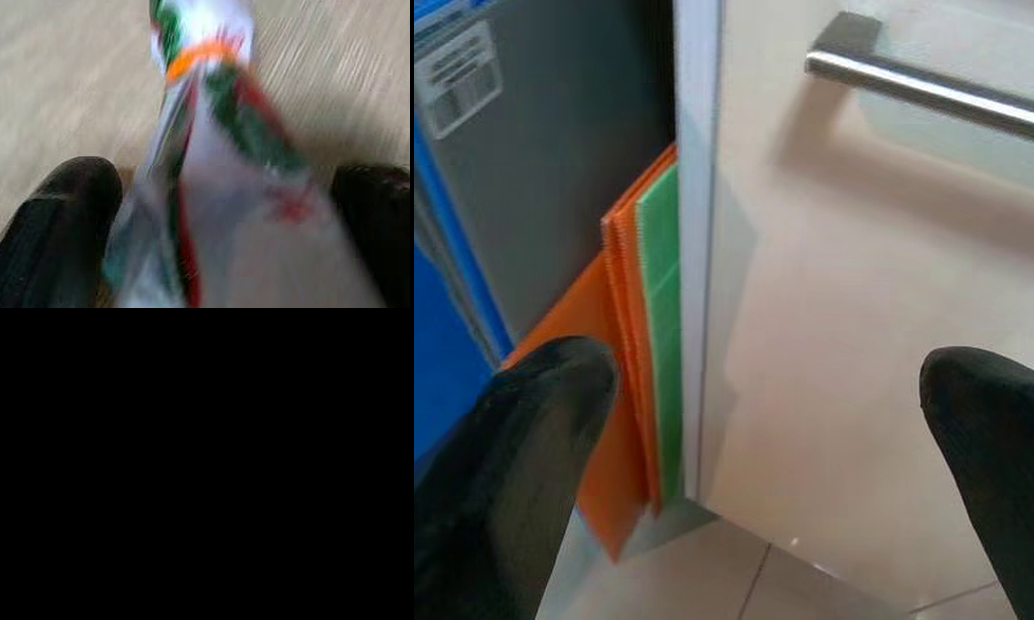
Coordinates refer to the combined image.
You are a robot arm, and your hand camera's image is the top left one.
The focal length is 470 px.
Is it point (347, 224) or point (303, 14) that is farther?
point (303, 14)

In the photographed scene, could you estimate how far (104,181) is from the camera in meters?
0.09

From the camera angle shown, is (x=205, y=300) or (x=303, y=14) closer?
(x=205, y=300)

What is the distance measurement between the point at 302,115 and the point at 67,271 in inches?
3.23

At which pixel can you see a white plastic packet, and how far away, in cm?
[218, 157], 9.0 cm

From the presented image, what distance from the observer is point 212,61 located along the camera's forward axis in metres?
0.12

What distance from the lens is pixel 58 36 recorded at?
0.16 m

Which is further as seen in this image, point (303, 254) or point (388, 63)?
point (388, 63)

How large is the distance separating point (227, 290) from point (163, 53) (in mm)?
78

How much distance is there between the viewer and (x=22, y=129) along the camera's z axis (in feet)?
0.44

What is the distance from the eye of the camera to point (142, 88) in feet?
0.46

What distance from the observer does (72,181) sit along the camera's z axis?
3.24 inches

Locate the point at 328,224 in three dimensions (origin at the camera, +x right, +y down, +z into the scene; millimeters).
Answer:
(22, 12, 84)

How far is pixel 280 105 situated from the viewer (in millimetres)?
132

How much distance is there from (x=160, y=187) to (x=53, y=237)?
0.99 inches

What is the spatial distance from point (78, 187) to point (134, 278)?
1.8 centimetres

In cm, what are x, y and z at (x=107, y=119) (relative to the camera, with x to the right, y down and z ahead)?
(-2.8, -1.0, 13.4)

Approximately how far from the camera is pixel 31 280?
61 mm
